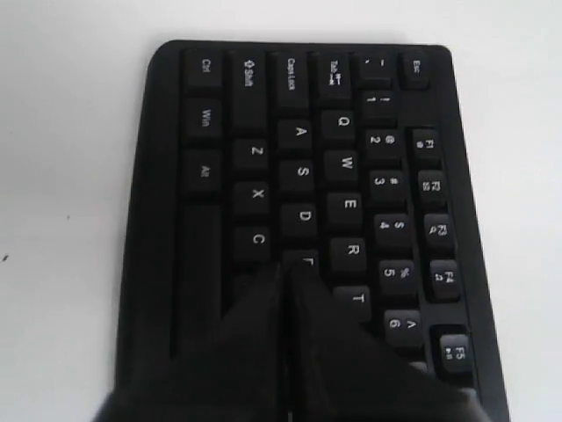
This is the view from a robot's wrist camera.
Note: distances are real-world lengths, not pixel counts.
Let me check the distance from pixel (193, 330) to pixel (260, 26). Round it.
Best guess: 15 centimeters.
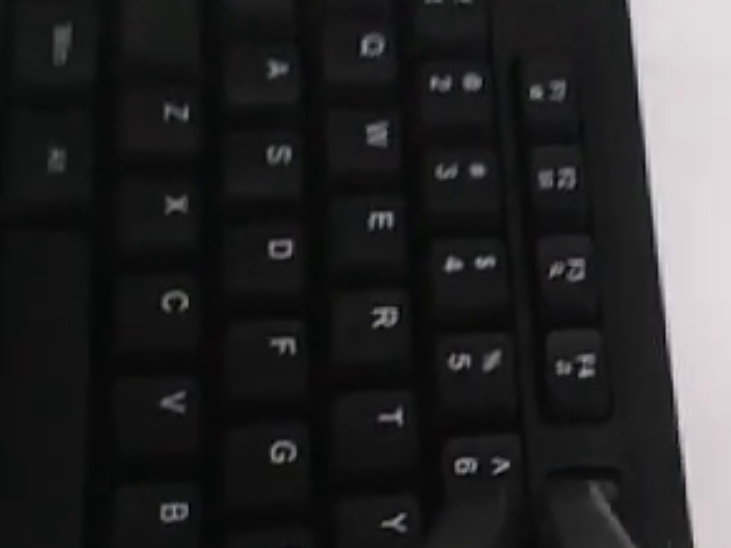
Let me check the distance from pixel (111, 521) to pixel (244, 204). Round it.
Best guess: 6 centimeters.
